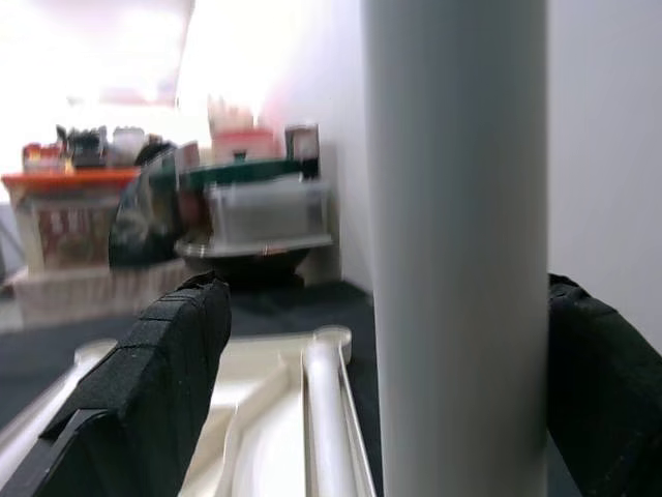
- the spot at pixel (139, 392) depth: 62 millimeters.
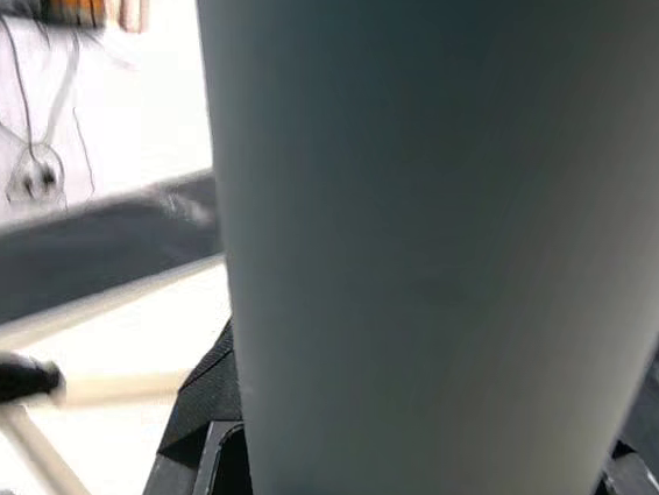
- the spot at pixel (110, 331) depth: 422 millimeters.
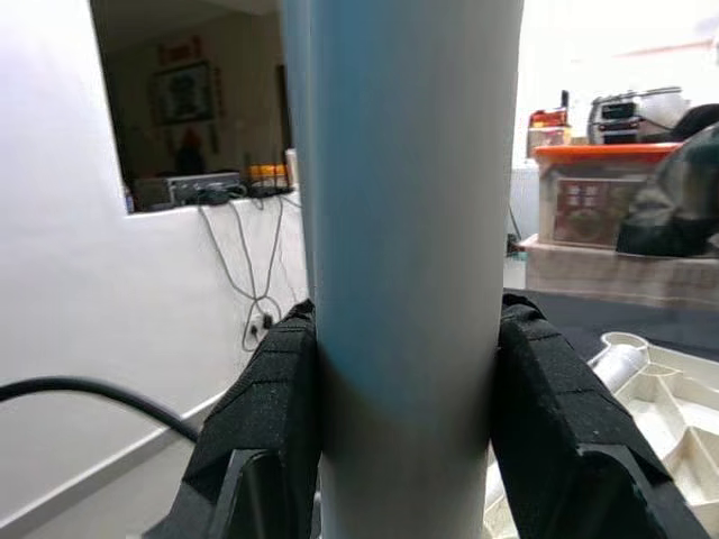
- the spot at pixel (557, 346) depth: 77 millimeters.
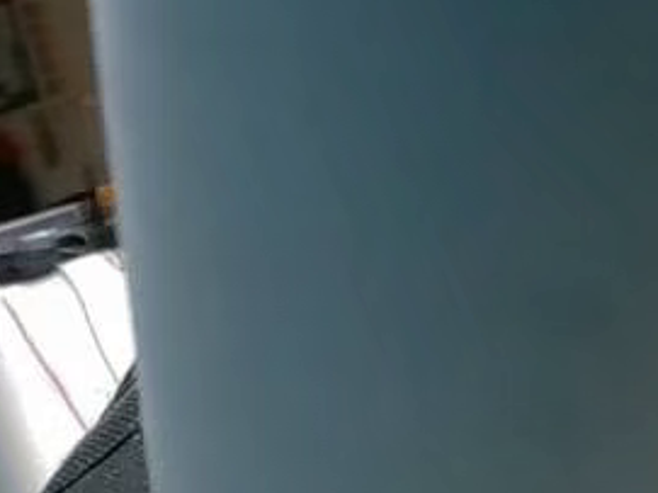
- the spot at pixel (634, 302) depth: 47 millimeters.
